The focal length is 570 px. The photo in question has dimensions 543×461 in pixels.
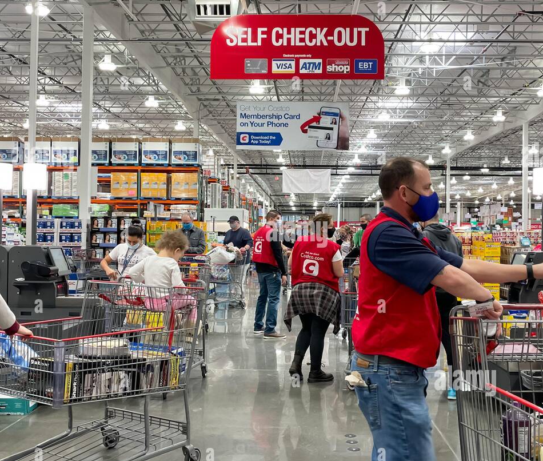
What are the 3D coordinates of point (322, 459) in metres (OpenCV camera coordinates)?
(0.35, 1.58, 3.85)

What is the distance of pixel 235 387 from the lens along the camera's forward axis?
5745mm

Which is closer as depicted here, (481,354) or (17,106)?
(481,354)

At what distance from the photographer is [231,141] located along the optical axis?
30.2 meters

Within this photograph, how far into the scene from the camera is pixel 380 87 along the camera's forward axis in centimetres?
1992

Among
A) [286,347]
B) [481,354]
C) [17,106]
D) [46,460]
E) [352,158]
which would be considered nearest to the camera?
[481,354]

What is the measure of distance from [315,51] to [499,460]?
5992mm

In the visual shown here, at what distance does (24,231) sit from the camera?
13.5 metres

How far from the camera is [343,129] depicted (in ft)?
32.5

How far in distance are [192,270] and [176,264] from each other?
4.27m

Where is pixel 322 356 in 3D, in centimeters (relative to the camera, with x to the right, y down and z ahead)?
(65, 161, 717)

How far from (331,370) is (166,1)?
9.86m

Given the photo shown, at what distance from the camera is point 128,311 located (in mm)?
4438

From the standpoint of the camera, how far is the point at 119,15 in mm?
13835

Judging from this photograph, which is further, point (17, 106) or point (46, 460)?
point (17, 106)

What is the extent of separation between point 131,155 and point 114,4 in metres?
3.27

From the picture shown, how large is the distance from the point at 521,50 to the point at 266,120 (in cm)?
1071

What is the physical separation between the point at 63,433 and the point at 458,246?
3627 mm

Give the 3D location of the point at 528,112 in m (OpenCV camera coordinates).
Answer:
(10.01, -4.59, 21.99)

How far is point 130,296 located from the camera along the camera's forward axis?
15.5 feet

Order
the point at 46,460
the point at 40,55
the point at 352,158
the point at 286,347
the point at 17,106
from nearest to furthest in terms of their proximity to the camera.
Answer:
the point at 46,460, the point at 286,347, the point at 40,55, the point at 17,106, the point at 352,158

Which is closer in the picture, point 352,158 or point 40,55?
point 40,55

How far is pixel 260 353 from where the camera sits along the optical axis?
7.43 metres
